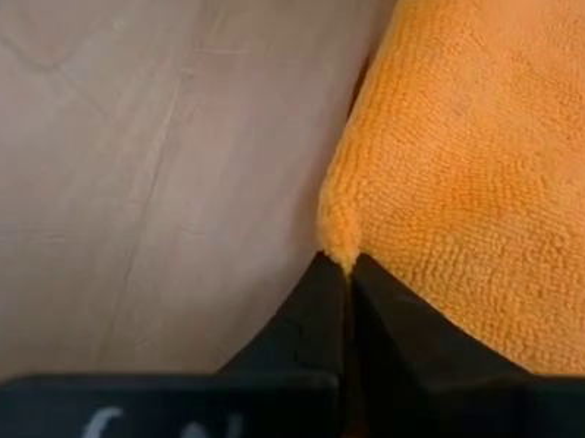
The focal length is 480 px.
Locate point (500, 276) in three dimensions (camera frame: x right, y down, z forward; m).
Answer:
(0.052, 0.014, 0.117)

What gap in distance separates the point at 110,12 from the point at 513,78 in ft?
0.349

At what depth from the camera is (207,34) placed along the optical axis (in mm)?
106

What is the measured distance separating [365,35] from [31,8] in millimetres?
75

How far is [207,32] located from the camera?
0.347 feet

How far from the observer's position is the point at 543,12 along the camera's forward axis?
0.457ft

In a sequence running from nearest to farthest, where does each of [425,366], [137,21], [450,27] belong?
[425,366] < [137,21] < [450,27]

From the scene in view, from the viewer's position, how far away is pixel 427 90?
12.0cm

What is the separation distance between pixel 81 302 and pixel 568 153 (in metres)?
0.130

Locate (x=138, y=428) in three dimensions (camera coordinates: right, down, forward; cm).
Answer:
(-1.2, 1.6, 3.7)

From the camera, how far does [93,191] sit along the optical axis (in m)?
0.094

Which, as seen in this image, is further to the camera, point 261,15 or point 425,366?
point 261,15

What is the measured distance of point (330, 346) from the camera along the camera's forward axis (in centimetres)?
6.9

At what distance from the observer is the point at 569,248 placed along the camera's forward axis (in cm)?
12.3

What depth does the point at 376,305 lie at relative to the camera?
0.080 meters

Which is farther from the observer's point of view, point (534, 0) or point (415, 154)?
point (534, 0)

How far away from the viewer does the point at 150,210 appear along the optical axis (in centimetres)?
9.7

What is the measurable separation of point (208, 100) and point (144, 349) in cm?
5.3

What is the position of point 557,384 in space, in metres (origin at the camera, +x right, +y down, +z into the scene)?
(0.020, 0.013, 0.036)

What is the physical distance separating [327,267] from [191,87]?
48 mm

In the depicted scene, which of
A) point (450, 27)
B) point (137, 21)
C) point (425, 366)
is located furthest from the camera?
point (450, 27)

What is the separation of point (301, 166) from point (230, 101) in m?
0.021

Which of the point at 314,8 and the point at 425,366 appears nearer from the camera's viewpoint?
the point at 425,366
